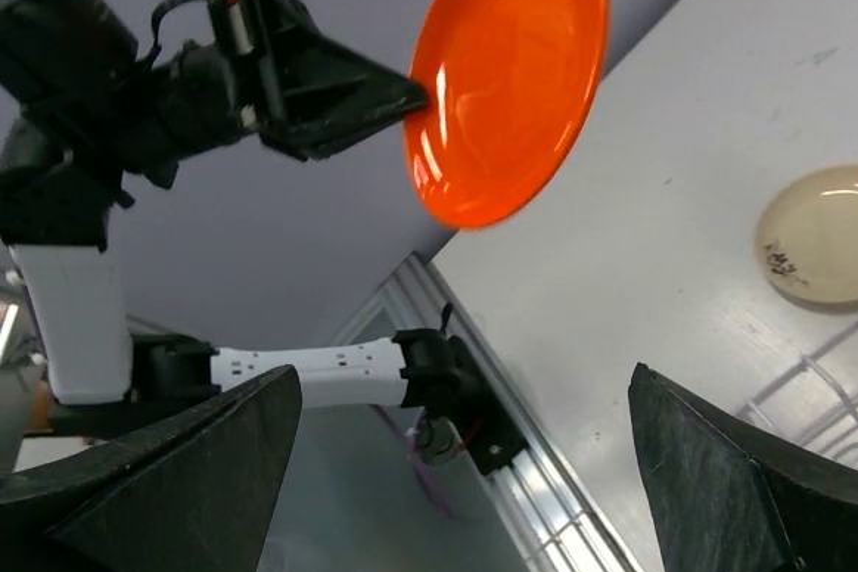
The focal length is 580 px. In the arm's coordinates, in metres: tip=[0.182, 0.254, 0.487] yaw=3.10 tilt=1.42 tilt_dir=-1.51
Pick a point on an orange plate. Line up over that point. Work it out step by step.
Orange plate: pixel (512, 40)
Spot straight below the gripper: (797, 552)
Offset right in the image ≈ -0.014 m
Offset up in the image ≈ 0.208 m
Image right, in the arm's axes = (cos(yaw), sin(yaw)) = (cos(3.10), sin(3.10)) = (-0.999, 0.042)
Image up, in the arm's axes = (-sin(yaw), cos(yaw)) = (-0.042, -0.999)
Move = offset right × image right + offset up × image up = -0.014 × (-0.999, 0.042) + 0.208 × (-0.042, -0.999) = (0.005, -0.208) m
New position = tip + move = (0.182, 0.254) + (0.005, -0.208) = (0.187, 0.046) m
Distance to move = √(0.005² + (-0.208)²) = 0.208 m
Lined up before the move (within 0.02 m)? 0.208 ≥ 0.02, so no
